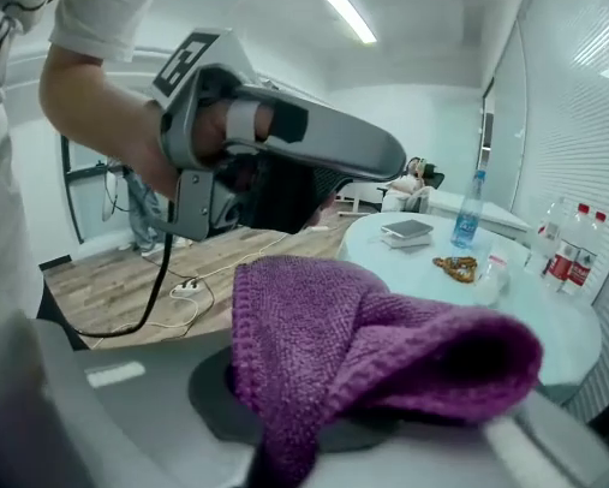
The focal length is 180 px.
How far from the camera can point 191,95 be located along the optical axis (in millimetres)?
70

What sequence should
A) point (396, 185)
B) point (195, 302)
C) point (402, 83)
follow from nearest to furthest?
point (195, 302) < point (396, 185) < point (402, 83)

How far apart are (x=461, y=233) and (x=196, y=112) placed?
0.65m

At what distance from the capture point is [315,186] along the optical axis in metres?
0.12

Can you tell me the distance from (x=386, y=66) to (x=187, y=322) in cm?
482.0

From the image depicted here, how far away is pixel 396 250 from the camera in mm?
419

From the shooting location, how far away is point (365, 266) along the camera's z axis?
0.35 m

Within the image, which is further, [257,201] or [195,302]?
[195,302]

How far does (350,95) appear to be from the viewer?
10.091ft

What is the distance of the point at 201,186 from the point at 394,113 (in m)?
4.01

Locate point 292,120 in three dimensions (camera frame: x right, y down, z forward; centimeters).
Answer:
(-0.6, -6.0, 7.7)

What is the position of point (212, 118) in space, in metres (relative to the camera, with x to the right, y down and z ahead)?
(-0.054, -0.071, 0.083)

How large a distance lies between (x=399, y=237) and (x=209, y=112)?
1.432ft

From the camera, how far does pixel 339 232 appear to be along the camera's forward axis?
2361 mm

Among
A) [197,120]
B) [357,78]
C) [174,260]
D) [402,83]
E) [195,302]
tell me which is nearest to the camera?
[197,120]

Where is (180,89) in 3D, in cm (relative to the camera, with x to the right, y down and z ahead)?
(-7.0, -8.3, 6.7)

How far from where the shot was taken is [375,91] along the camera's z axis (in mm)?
2754

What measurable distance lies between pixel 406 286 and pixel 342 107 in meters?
4.32

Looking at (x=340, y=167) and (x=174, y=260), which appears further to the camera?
(x=174, y=260)

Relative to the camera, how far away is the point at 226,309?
110.8 centimetres

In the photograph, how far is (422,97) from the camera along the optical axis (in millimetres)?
2308

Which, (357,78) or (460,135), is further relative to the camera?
(357,78)

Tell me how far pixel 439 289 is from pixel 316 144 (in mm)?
353
